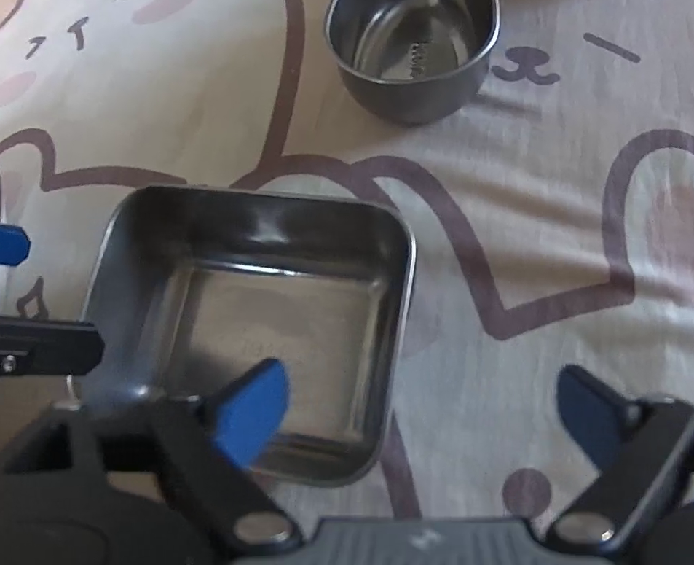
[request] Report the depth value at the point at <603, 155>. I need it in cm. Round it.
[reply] Looks like 24 centimeters.
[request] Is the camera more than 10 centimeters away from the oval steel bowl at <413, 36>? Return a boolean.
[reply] true
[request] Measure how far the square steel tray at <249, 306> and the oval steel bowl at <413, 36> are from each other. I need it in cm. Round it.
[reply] Approximately 17 centimeters.
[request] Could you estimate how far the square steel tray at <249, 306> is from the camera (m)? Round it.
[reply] Approximately 0.25 meters.
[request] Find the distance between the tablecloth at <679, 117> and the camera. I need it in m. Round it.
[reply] The camera is 0.24 meters from the tablecloth at <679, 117>.
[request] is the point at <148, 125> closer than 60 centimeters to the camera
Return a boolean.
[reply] true
